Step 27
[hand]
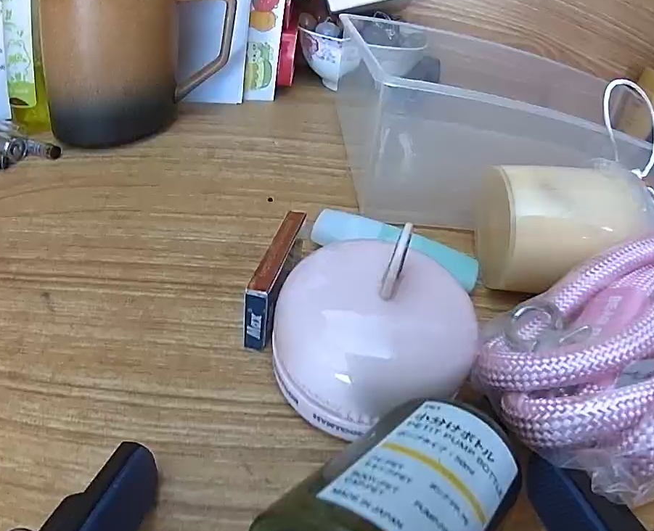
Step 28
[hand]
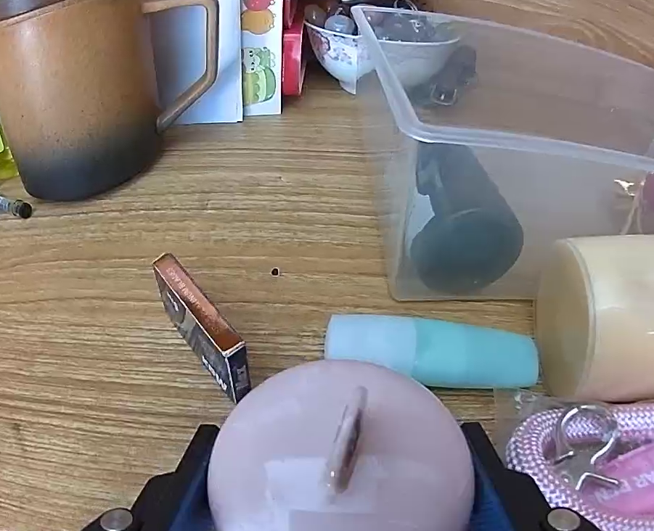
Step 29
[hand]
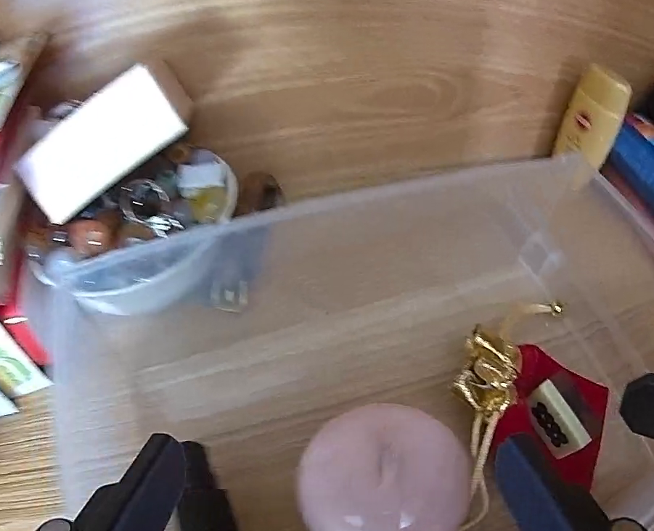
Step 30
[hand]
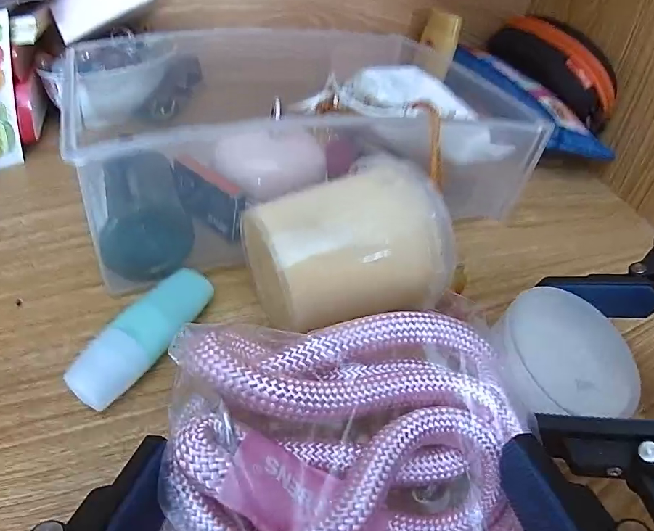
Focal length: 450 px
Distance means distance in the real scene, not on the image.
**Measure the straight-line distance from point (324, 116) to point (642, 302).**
~152 mm

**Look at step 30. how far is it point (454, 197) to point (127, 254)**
179 mm or so.

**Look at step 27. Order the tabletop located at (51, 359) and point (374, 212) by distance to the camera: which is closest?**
Pretty sure it's the tabletop located at (51, 359).

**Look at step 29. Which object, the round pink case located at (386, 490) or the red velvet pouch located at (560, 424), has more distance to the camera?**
The red velvet pouch, it's more distant.

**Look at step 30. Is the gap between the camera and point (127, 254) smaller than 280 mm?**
Yes

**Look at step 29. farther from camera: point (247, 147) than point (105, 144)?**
Yes

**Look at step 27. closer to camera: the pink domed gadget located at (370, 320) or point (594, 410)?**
The nearer one is point (594, 410).

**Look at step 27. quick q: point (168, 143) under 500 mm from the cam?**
Yes

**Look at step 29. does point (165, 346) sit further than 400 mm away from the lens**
No

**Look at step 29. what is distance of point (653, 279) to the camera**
Depth: 263 mm.

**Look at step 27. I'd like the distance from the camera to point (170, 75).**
I'd say 249 mm.

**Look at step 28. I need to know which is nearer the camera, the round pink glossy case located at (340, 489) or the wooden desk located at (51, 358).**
Should be the round pink glossy case.

